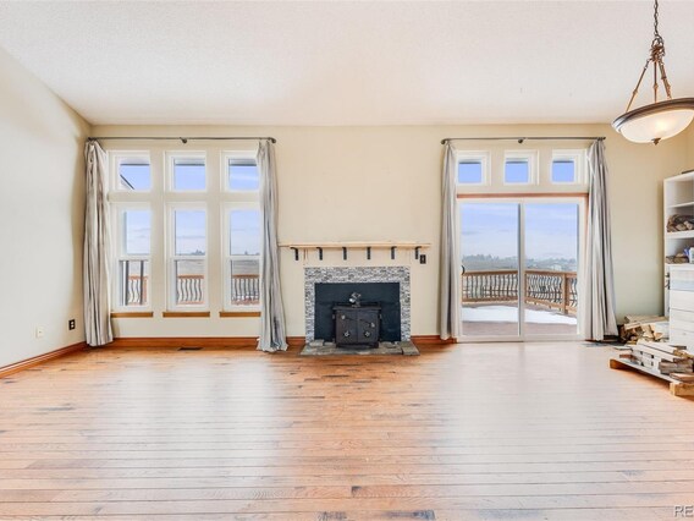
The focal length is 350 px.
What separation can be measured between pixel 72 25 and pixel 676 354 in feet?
22.0

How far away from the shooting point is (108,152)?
5310 mm

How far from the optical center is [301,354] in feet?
15.1

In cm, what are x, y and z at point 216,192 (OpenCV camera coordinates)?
(-192, -101, 528)

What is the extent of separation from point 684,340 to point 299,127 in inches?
209

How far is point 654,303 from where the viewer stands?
5004 mm

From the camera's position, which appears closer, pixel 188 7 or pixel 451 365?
pixel 188 7

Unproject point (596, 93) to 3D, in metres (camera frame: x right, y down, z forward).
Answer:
(3.22, -2.14, 4.35)

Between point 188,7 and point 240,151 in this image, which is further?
point 240,151

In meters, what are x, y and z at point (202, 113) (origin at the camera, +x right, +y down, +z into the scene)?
(-2.00, -2.05, 4.94)

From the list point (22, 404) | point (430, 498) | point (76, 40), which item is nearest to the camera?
point (430, 498)

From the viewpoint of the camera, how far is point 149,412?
2898mm

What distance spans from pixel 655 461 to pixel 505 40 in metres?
3.83

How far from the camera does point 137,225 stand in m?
5.42

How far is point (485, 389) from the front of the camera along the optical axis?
127 inches

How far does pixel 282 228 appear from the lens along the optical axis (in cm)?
519

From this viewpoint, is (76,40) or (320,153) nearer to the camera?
(76,40)

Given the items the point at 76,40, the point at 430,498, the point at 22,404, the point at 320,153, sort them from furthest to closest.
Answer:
the point at 320,153 → the point at 76,40 → the point at 22,404 → the point at 430,498

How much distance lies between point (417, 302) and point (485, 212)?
67.6 inches

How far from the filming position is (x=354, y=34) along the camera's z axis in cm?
355

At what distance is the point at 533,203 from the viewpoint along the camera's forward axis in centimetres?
511

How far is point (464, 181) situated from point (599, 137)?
2003 millimetres

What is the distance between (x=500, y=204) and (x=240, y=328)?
430cm
